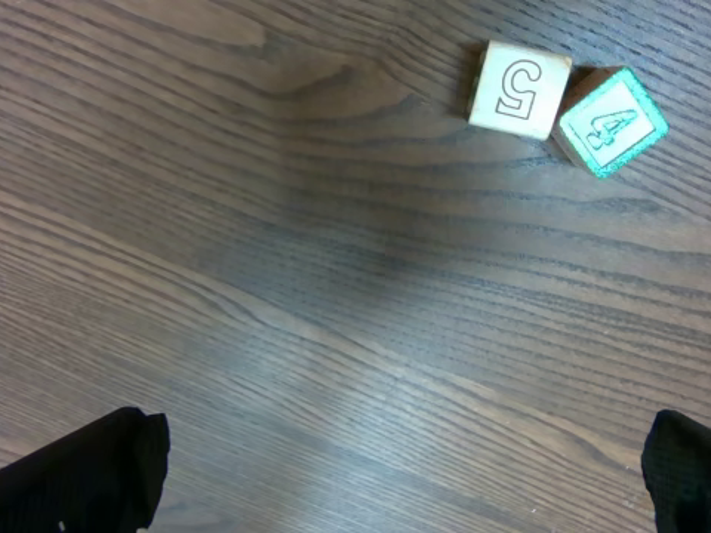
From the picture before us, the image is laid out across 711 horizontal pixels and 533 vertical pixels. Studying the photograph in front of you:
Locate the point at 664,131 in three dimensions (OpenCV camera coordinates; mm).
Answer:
(112, -49, 166)

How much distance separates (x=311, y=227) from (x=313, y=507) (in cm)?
18.1

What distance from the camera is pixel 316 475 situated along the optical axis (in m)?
0.29

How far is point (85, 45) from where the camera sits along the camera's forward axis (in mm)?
222

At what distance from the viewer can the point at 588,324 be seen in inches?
9.00

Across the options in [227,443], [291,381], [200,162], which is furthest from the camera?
[227,443]

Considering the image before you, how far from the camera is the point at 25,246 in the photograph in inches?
10.42

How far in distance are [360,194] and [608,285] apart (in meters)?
0.12

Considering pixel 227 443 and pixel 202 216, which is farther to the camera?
pixel 227 443

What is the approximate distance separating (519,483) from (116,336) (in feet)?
0.80

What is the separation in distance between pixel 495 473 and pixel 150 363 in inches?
8.10

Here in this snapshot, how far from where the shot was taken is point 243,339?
264mm

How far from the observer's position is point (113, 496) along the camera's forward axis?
3.36 inches

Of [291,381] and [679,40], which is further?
[291,381]

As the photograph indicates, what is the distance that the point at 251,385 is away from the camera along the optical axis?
0.899 ft

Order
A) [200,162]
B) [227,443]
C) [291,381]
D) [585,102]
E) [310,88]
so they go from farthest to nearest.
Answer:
[227,443], [291,381], [200,162], [310,88], [585,102]

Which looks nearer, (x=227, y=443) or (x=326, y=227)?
(x=326, y=227)

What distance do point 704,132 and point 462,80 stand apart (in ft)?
0.34

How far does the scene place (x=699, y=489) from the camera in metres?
0.07

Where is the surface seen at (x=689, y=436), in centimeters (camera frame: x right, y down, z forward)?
(5.6, 2.8, 7.6)

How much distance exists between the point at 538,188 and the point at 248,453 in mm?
223

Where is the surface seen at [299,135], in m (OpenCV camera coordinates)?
(-0.025, -0.059, 0.220)

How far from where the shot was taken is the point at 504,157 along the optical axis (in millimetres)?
208
